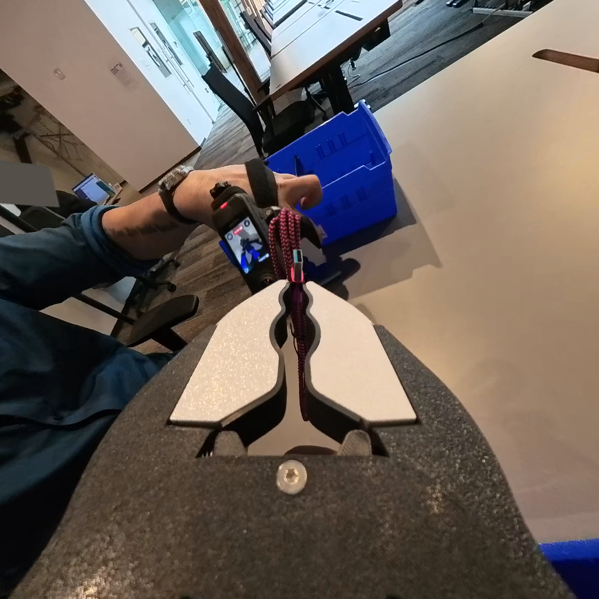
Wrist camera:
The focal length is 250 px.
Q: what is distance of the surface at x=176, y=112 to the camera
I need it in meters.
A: 4.750 meters
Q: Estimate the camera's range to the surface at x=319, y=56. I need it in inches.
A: 54.7 inches
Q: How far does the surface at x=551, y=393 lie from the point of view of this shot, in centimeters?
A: 19.9 centimeters
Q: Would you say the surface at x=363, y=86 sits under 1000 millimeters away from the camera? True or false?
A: False
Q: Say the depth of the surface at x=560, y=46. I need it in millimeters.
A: 414 millimeters
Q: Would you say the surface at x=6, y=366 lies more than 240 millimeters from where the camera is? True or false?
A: True
